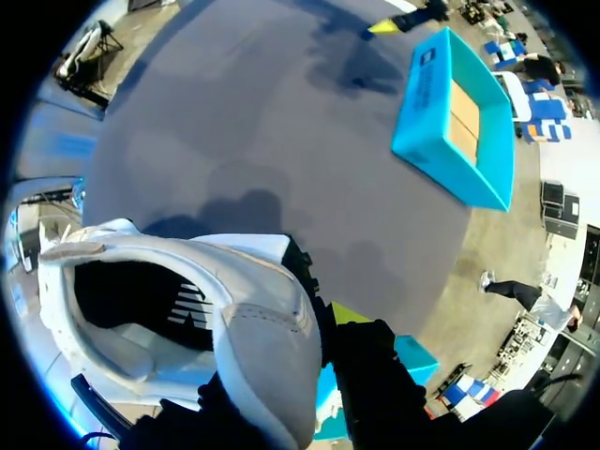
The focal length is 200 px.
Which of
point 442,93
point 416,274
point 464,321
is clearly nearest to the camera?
point 442,93

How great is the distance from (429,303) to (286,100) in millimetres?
591

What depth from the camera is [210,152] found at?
279 mm

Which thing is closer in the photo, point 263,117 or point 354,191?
point 263,117

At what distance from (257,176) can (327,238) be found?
0.162 metres

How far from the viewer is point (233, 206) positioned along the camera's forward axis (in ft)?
1.004

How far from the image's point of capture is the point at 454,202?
1.335 feet

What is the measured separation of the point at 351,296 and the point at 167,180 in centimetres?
41.9

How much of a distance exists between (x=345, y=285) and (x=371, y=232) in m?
0.117

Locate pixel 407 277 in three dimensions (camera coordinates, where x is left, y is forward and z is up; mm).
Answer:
(-218, 413, -108)

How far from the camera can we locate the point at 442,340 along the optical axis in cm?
181.0

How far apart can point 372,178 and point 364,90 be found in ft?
0.605

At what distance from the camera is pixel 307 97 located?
0.961ft

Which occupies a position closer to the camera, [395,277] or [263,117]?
[263,117]

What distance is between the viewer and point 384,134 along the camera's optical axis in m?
0.336

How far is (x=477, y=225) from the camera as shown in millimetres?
1519

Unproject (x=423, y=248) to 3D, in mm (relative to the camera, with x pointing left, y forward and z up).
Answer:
(-256, 408, -43)

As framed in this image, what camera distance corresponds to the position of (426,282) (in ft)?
1.421

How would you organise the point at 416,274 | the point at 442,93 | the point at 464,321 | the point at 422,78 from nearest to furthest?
the point at 442,93, the point at 422,78, the point at 416,274, the point at 464,321

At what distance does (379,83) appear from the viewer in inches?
12.27

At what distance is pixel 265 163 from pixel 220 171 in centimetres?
7.7

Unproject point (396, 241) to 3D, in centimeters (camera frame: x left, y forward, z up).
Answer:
(-17.2, 38.5, -2.2)
